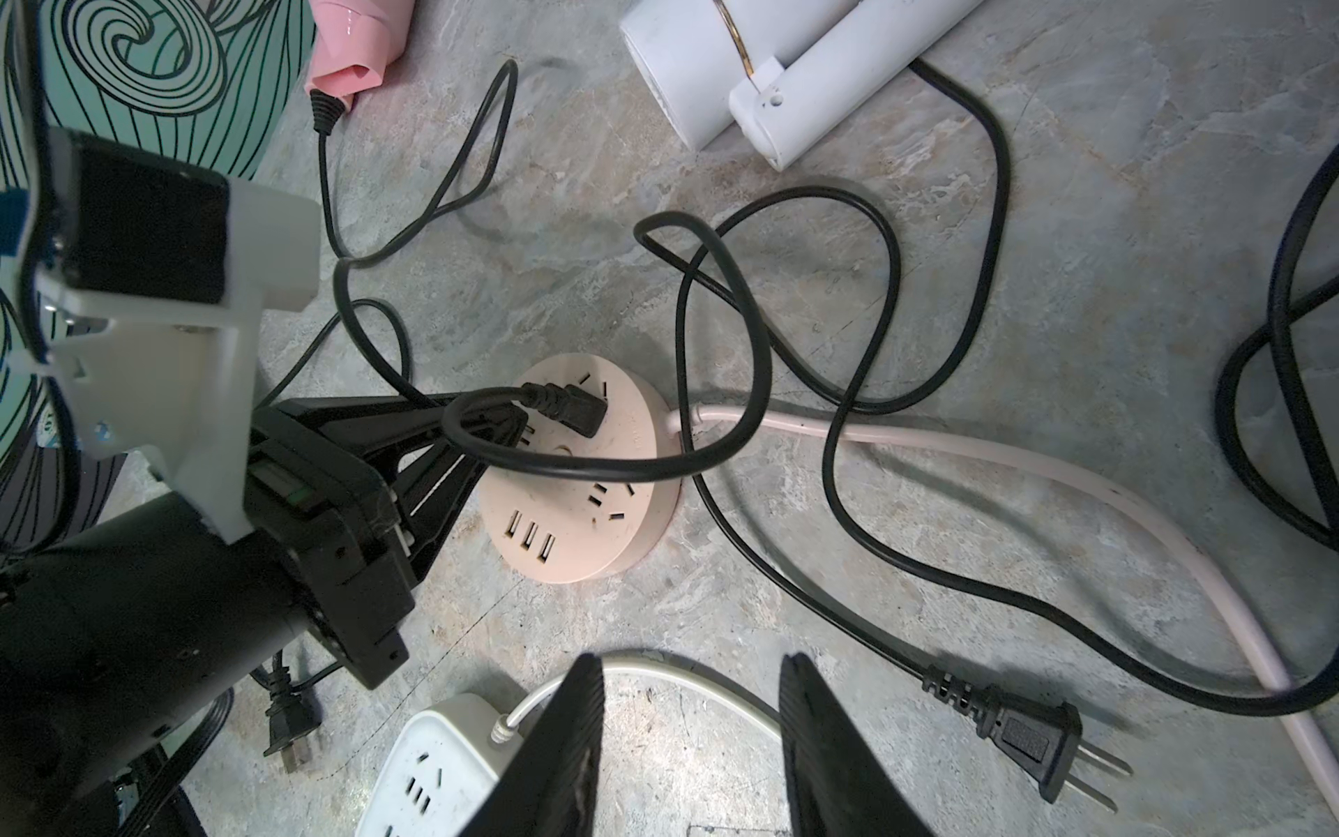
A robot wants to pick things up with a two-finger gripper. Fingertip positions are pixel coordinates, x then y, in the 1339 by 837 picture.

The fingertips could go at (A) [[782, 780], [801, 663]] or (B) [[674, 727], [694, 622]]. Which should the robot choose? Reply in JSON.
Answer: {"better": "B", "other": "slips"}

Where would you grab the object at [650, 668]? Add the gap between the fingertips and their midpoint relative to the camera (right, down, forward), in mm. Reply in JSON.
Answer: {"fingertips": [[683, 710], [696, 642]], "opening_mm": 29, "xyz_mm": [5, 114, 220]}

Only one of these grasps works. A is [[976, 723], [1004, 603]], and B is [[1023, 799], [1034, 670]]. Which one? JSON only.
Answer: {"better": "B", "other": "finger_hits_object"}

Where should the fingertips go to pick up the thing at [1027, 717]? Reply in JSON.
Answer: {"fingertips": [[868, 656], [1141, 763]]}

